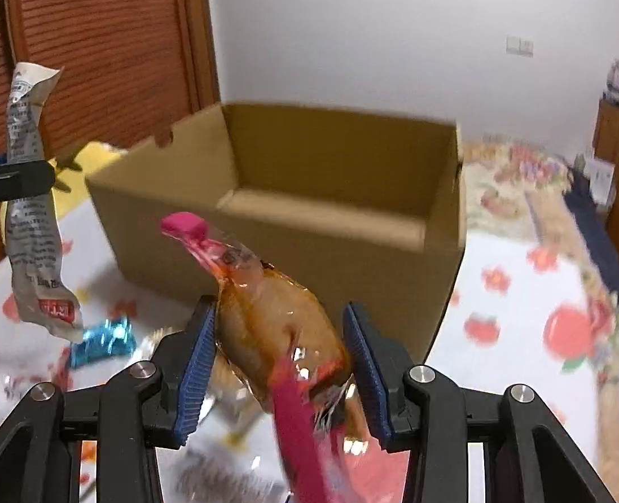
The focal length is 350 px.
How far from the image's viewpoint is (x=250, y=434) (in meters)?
0.215

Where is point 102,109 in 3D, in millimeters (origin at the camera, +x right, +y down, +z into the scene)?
(-622, -419, 849)

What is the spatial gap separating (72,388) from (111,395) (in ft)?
0.782

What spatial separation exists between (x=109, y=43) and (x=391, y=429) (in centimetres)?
115.4

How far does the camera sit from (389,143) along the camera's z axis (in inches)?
14.92

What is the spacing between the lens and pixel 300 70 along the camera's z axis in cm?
200.6

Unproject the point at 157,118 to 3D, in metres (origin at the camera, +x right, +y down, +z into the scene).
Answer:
(-0.540, -0.468, 1.090)

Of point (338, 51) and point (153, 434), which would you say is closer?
point (153, 434)

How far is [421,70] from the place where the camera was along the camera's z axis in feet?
5.803

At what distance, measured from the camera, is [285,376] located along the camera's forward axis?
0.301 ft

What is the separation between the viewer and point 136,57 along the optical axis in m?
0.906

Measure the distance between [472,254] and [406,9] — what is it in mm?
1847

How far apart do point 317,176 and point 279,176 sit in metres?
0.055

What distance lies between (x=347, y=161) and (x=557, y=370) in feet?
1.073

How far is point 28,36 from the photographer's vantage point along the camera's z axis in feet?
1.718

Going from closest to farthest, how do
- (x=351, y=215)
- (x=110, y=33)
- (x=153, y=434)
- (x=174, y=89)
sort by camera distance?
(x=153, y=434) → (x=351, y=215) → (x=110, y=33) → (x=174, y=89)

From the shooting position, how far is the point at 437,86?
1796 mm

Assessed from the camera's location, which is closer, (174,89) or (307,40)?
(174,89)

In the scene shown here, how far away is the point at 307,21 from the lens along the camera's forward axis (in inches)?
70.19

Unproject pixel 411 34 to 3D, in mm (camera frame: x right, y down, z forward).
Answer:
(615, -1214, 1646)

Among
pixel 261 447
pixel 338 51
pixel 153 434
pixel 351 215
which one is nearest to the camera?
pixel 153 434

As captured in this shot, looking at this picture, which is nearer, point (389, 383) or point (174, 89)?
point (389, 383)

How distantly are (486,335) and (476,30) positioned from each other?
195.0 centimetres
